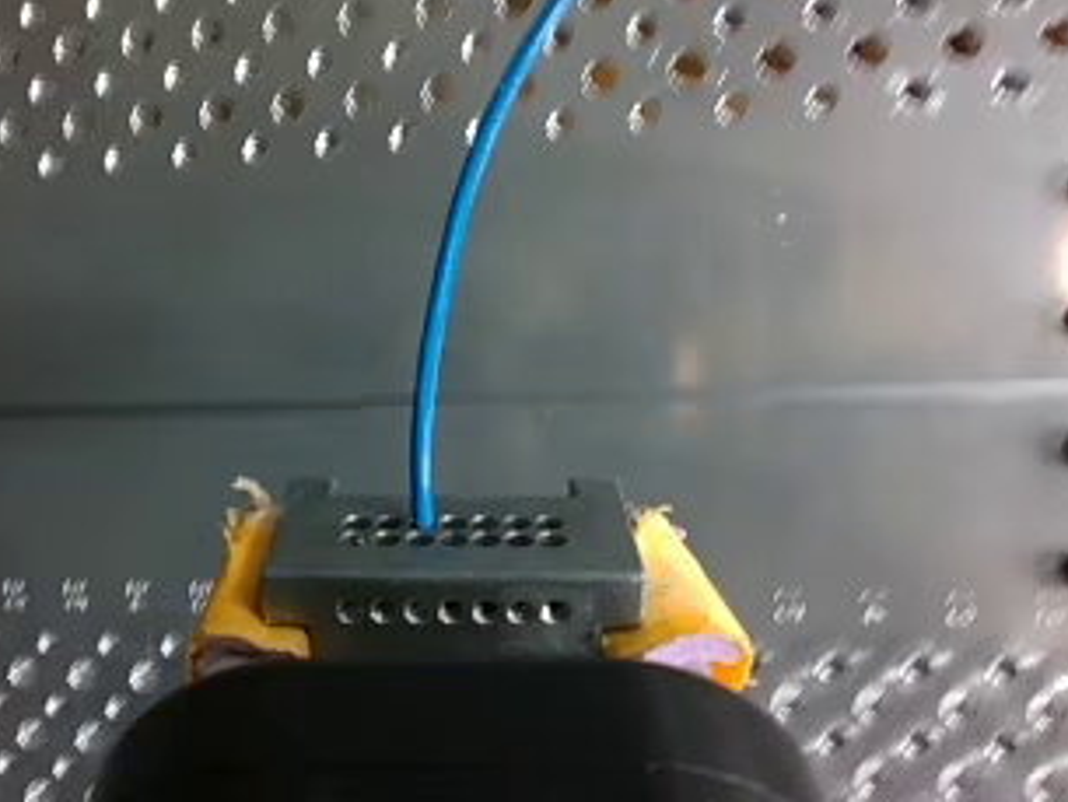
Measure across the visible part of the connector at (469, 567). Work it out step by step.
Actual span ≈ 4.2 cm
Opposite edges: (267, 567), (639, 567)
Span in pixels = 639 − 267 = 372 px
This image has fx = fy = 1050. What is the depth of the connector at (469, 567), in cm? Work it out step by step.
Depth = focal length × actual span ÷ span in pixels = 1050 × 4.2 ÷ 372 = 11.9 cm
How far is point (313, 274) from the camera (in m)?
0.277
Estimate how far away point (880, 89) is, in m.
0.241
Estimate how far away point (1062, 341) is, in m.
0.241
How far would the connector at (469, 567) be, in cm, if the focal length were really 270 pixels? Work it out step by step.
Depth = focal length × actual span ÷ span in pixels = 270 × 4.2 ÷ 372 = 3.0 cm
